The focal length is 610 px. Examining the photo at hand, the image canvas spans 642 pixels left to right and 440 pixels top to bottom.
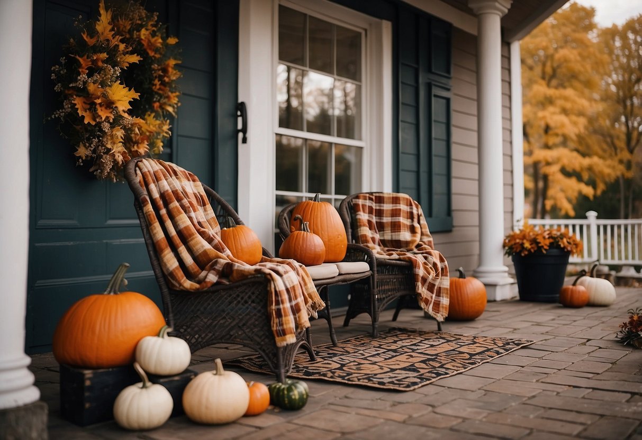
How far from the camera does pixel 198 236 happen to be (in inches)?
103

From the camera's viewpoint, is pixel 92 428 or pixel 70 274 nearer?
pixel 92 428

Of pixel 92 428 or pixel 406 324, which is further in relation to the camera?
pixel 406 324

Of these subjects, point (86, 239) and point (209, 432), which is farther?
point (86, 239)

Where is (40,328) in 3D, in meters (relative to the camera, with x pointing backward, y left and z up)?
(-2.99, 1.38, -0.54)

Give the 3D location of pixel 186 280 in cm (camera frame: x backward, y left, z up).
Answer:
(-251, 56, -25)

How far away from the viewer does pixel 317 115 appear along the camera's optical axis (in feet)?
14.8

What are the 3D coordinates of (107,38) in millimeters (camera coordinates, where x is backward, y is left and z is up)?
(-2939, 1032, 877)

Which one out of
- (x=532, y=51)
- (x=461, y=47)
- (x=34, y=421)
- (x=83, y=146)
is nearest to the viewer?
(x=34, y=421)

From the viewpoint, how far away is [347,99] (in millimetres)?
4852

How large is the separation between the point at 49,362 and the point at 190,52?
1.91 meters

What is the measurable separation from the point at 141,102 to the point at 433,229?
122 inches

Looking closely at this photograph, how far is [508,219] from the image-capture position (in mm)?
7016

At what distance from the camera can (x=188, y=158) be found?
3.62m

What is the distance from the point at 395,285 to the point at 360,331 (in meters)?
0.41

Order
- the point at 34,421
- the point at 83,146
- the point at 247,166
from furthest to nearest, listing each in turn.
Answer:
1. the point at 247,166
2. the point at 83,146
3. the point at 34,421

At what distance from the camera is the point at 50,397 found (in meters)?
2.31

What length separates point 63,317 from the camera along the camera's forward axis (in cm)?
217

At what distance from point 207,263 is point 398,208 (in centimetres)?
193

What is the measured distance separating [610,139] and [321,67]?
9939 mm

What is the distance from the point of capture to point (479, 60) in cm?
547

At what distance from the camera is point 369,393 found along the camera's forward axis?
92.0 inches

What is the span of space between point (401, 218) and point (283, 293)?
1.97 metres
